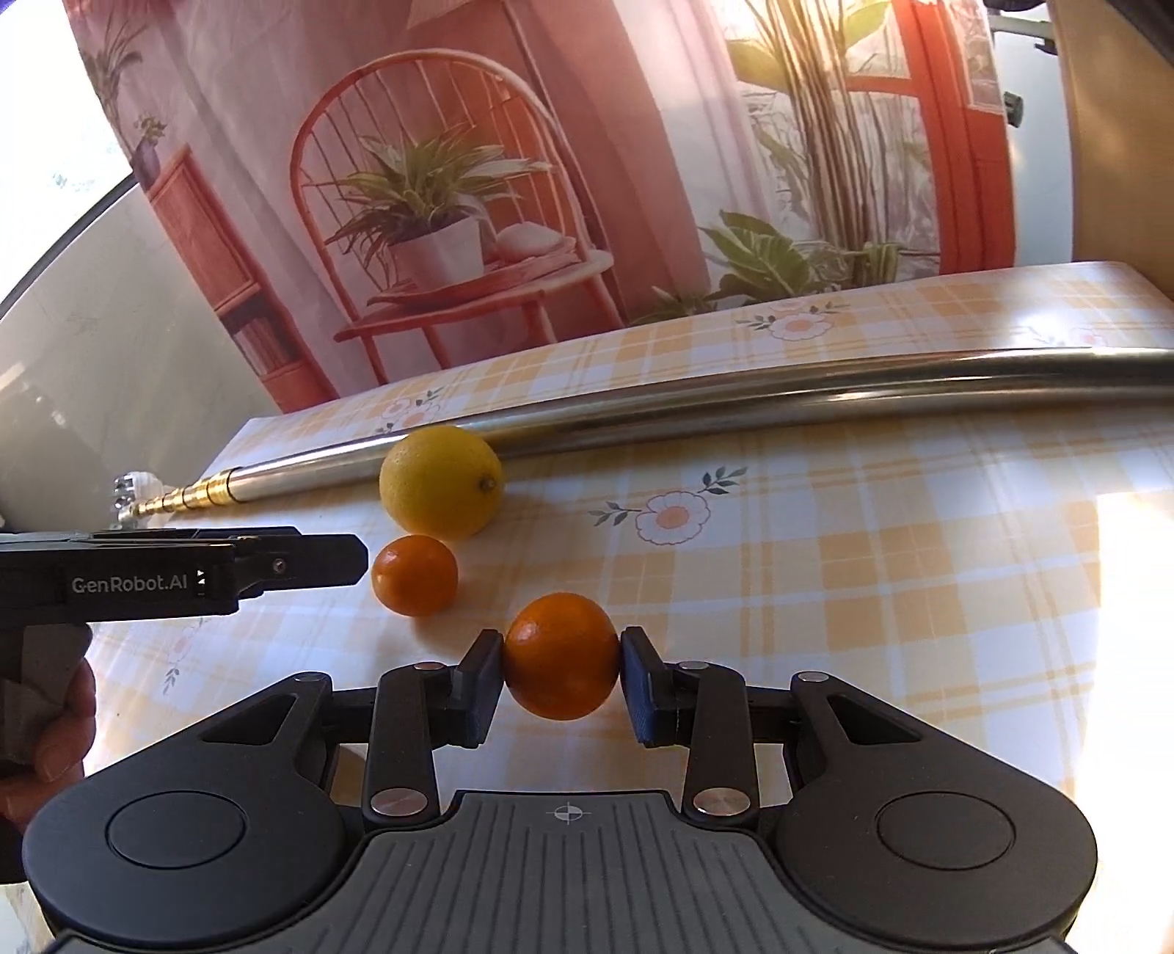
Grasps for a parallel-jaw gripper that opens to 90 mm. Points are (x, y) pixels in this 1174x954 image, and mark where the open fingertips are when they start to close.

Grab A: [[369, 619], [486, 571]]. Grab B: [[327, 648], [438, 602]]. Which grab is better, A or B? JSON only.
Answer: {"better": "A", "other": "finger_hits_object"}

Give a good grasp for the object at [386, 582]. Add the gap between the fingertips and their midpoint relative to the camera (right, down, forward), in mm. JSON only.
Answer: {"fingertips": [[376, 636], [470, 545]], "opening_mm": 59, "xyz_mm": [-61, 34, 238]}

